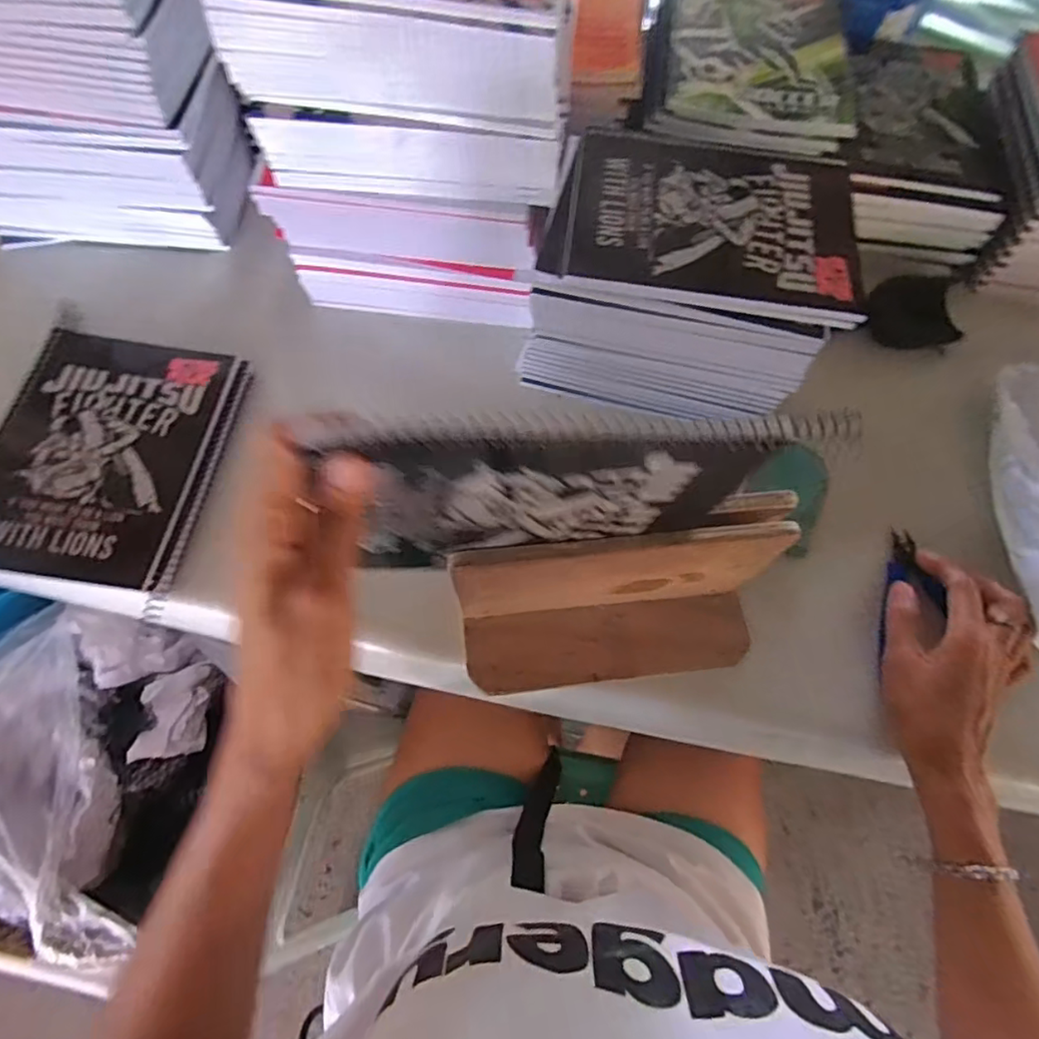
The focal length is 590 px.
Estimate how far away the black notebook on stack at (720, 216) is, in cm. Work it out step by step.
Edges: (548, 220), (861, 268)
Real span ≈ 22.2 cm
Span in pixels = sqrt((861 - 548)^2 + (268 - 220)^2) = 317 px
Depth = focal length * real span / span in pixels = 590 * 22.2 / 317 = 41.3 cm
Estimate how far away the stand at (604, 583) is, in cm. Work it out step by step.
Edges: (457, 599), (800, 536)
Real span ≈ 21.5 cm
Span in pixels = sqrt((800 - 457)^2 + (599 - 536)^2) = 349 px
Depth = focal length * real span / span in pixels = 590 * 21.5 / 349 = 36.3 cm
